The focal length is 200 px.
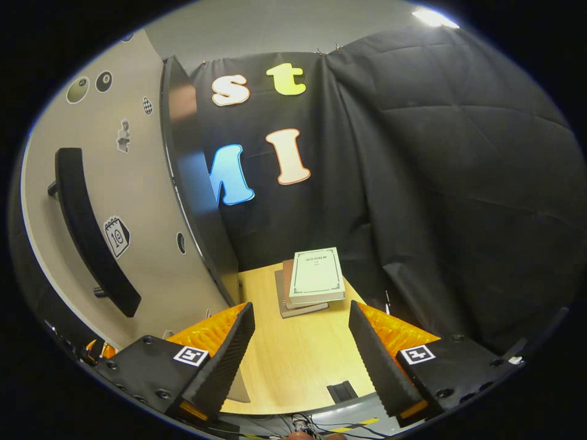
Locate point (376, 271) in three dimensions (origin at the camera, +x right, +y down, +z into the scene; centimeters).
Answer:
(43.5, 30.2, 92.4)

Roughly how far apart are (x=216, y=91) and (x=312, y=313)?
1168 mm

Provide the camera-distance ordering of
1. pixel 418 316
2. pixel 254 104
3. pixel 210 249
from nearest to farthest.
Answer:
1. pixel 210 249
2. pixel 418 316
3. pixel 254 104

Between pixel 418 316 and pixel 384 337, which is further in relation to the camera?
pixel 418 316

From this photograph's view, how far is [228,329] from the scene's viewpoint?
9.8 centimetres

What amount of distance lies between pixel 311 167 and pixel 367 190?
12.07 inches

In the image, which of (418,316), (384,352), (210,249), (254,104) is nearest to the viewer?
(384,352)

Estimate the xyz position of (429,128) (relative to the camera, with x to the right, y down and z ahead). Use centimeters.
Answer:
(47.7, -37.5, 49.5)

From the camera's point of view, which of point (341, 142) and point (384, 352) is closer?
point (384, 352)

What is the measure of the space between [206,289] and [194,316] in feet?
0.34

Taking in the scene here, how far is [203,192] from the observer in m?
0.52

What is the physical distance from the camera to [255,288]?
74.5 centimetres

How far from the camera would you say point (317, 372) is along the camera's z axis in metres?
0.36

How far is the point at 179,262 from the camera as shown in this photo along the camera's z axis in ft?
0.96

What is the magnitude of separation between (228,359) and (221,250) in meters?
0.52

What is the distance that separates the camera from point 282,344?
474 millimetres

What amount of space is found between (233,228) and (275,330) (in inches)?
22.84

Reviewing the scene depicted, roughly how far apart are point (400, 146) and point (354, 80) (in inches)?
18.52

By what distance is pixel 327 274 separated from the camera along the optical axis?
601 mm

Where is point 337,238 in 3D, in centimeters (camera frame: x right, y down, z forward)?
(23.5, 11.4, 102.8)

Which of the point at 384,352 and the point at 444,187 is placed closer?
the point at 384,352

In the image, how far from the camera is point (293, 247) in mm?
1026

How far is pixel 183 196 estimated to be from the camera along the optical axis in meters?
0.36
